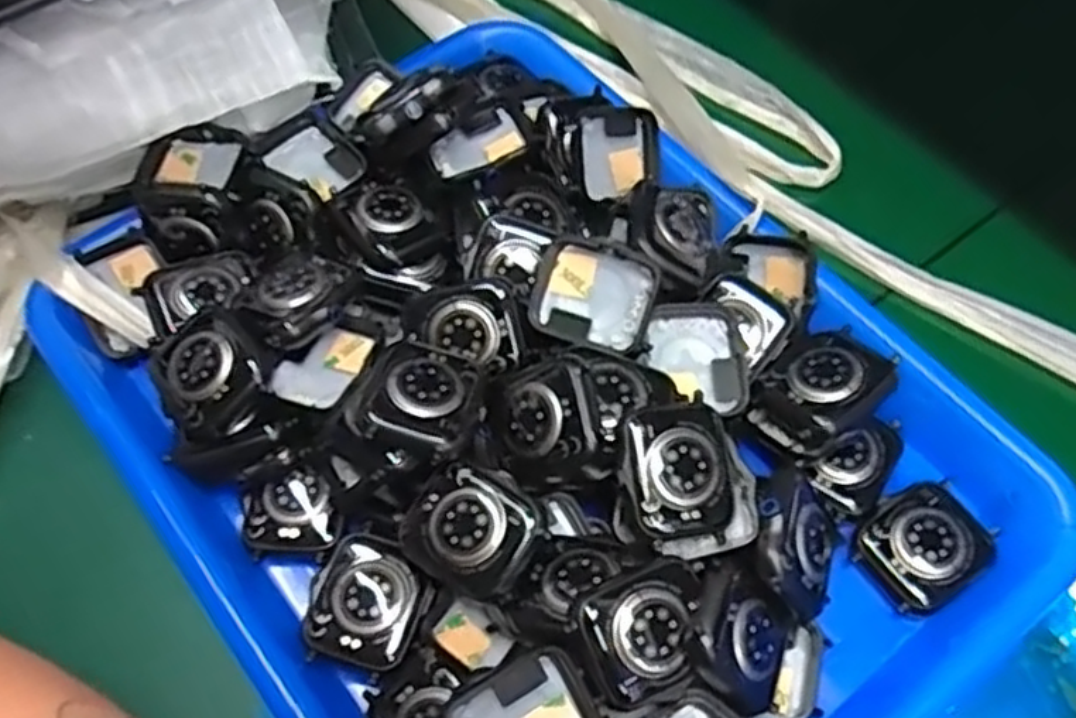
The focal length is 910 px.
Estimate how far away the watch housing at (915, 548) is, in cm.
31.6
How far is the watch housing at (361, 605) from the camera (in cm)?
30.0
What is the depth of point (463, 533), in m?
0.286
